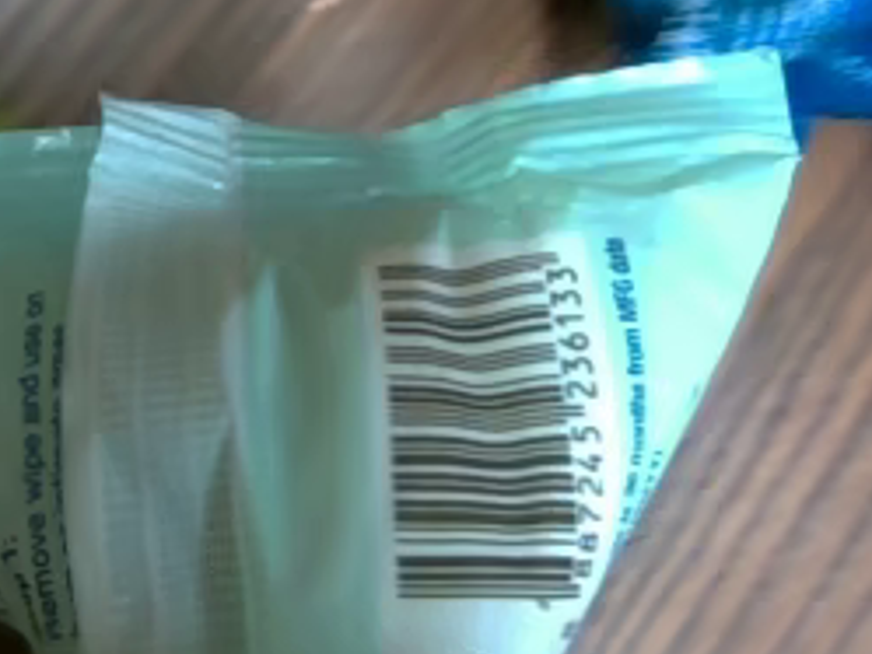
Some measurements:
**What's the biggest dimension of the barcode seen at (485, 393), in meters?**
0.021 meters

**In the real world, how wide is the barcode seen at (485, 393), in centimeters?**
1.2 centimeters

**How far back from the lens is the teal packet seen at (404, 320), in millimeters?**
71 millimeters

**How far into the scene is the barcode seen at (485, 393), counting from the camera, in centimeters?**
6.9 centimeters

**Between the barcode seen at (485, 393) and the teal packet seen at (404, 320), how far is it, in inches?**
0.3 inches

